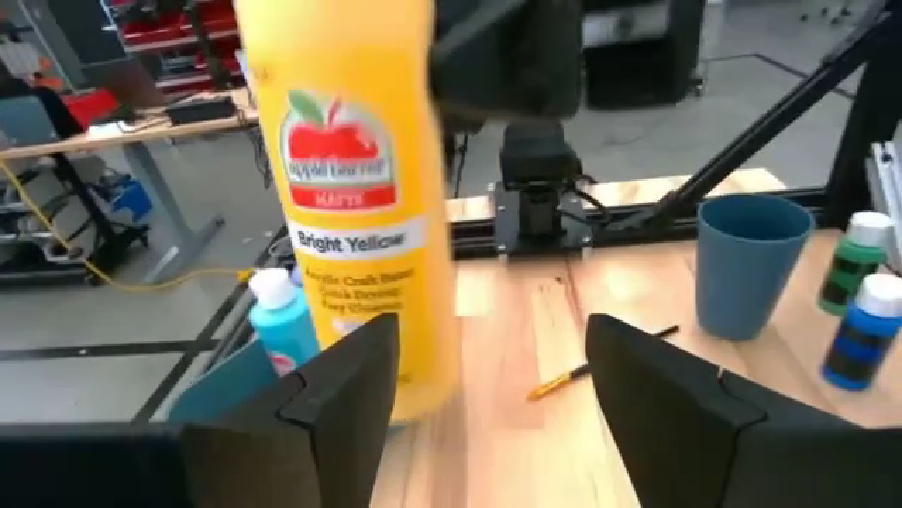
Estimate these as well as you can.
To focus on the tall yellow bottle seen at (336, 50) instead of the cap seen at (271, 284), should a photographer set the lens farther or nearer?
Answer: Nearer.
If this photo were printed on thin paper and held up to a light, would the cap seen at (271, 284) look to the right or left of the blue cup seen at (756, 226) when seen from the front?
Answer: Left.
If a portrait-mode effect kept the foreground crisp and blurred the background, which of the cap seen at (271, 284) or the tall yellow bottle seen at (336, 50) would end up sharper?
Answer: The tall yellow bottle.
If the image were flipped only top to bottom, which side of the blue cup would the cap seen at (271, 284) be on, left or right?
Answer: Left.
Using screen coordinates where y increases downward, is the dy needed to move a cursor from the cap seen at (271, 284) to the tall yellow bottle seen at (336, 50) negative or positive?
Answer: Negative.
